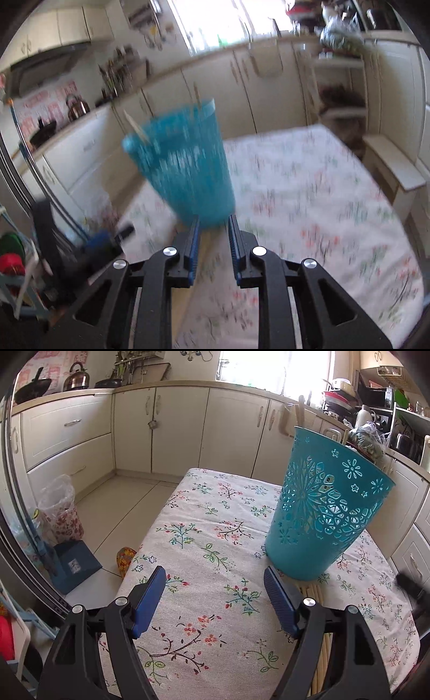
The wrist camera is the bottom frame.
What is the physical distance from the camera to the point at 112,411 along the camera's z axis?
2.749ft

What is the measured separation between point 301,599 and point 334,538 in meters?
0.090

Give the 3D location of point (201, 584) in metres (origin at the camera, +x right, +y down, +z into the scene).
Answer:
(-0.013, 0.060, 0.158)

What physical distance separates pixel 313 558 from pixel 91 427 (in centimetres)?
131.2

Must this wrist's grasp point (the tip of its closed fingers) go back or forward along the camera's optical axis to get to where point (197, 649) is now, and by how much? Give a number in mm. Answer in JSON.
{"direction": "back", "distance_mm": 24}

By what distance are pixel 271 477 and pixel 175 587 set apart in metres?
1.075

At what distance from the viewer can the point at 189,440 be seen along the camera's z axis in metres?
0.982

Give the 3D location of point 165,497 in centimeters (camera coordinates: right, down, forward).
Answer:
(-32.2, -19.1, 107.3)

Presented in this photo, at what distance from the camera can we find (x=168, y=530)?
0.687ft

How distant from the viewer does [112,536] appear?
733mm

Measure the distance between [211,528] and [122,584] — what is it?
0.136m

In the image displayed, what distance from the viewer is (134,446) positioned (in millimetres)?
1039

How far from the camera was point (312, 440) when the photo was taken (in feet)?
0.357

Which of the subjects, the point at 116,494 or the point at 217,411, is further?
the point at 116,494

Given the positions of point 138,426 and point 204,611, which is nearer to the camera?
point 204,611

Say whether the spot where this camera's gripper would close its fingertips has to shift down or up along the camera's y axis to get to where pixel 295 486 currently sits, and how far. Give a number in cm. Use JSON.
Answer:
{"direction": "up", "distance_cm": 7.3}

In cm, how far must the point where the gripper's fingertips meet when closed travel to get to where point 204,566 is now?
4.9

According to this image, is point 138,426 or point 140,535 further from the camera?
point 138,426

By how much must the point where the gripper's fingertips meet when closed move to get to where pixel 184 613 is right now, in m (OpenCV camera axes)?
(-0.026, 0.043, 0.000)

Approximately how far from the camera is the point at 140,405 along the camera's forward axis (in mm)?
832

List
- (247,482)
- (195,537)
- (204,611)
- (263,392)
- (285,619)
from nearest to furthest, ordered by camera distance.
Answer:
(285,619)
(204,611)
(195,537)
(247,482)
(263,392)

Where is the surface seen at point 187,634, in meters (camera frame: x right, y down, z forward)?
(-0.022, 0.091, 0.116)

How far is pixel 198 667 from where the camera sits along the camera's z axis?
3.67 inches

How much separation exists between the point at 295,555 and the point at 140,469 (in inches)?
50.95

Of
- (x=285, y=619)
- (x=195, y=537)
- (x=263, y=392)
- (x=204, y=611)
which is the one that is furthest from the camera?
(x=263, y=392)

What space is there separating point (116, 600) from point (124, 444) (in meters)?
1.338

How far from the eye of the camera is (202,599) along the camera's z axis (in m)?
0.146
